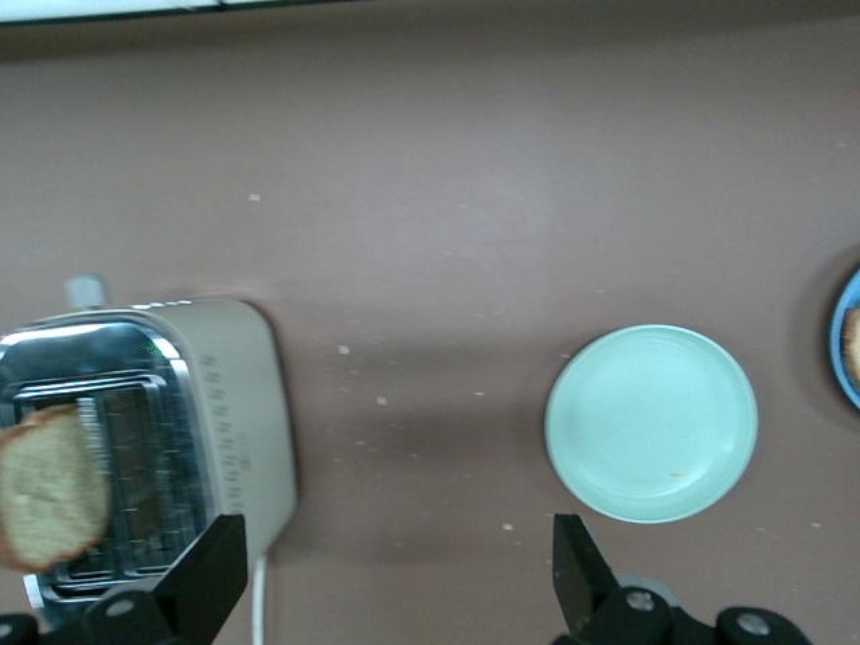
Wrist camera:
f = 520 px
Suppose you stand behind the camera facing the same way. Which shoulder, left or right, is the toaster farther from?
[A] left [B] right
B
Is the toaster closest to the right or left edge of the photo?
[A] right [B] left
B
